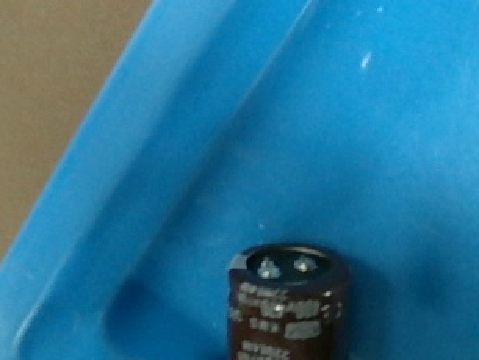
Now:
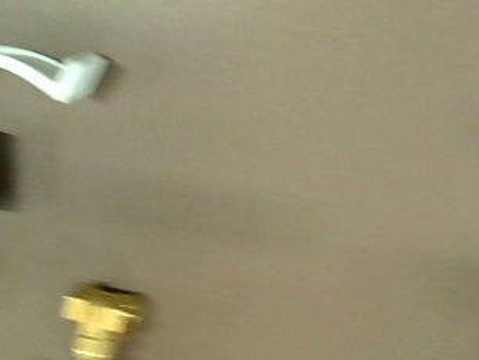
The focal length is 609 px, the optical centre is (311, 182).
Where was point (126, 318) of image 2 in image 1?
out of view
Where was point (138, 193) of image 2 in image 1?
out of view
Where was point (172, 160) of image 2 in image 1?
out of view
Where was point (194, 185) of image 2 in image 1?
out of view
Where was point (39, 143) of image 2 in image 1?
out of view
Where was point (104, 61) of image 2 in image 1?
out of view
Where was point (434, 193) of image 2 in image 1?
out of view
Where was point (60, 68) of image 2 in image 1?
out of view
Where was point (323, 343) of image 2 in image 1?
out of view
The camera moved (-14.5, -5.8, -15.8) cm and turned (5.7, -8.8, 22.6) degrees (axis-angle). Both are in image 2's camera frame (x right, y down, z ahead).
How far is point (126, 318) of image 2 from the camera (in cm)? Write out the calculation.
In image 1: out of view, so can't triangulate
Depth by eye ≈ 34.9 cm
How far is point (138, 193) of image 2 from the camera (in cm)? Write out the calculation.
In image 1: out of view, so can't triangulate
Depth by eye ≈ 35.0 cm
